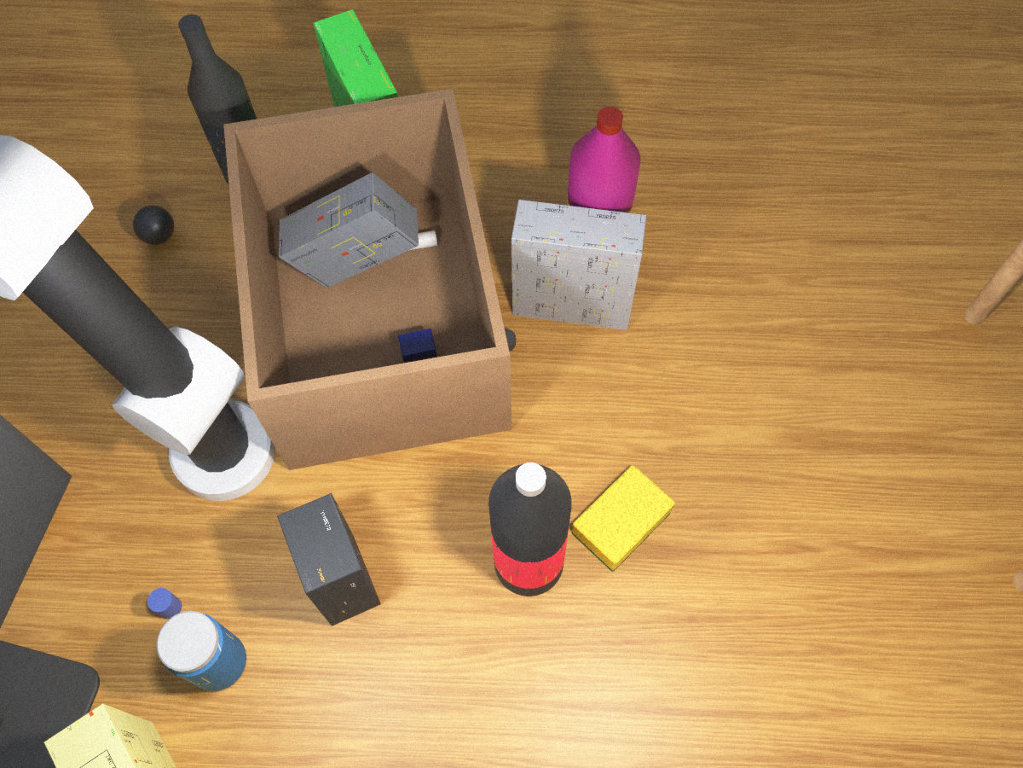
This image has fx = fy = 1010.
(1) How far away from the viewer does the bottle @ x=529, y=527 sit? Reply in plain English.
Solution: Estimated at 3.4 feet.
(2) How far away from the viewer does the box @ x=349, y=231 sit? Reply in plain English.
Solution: Estimated at 4.4 feet.
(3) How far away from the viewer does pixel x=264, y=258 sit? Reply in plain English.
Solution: Estimated at 4.4 feet.
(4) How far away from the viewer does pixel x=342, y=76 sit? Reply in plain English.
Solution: Estimated at 4.4 feet.
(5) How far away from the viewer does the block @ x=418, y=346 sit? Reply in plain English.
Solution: Estimated at 4.4 feet.
